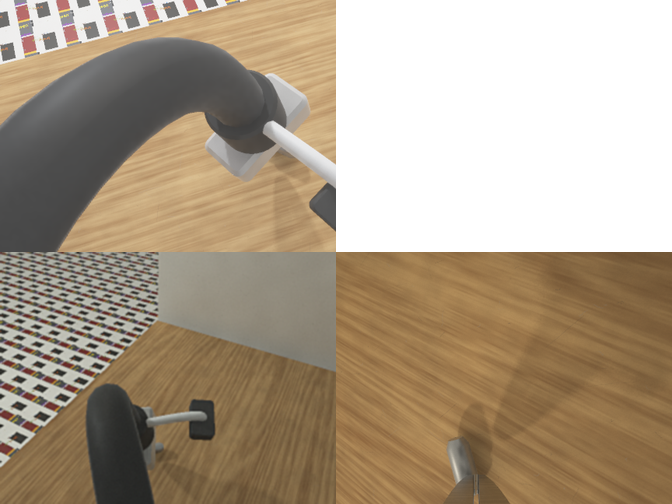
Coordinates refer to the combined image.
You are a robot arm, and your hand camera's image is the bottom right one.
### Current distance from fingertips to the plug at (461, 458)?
~0.7 inches

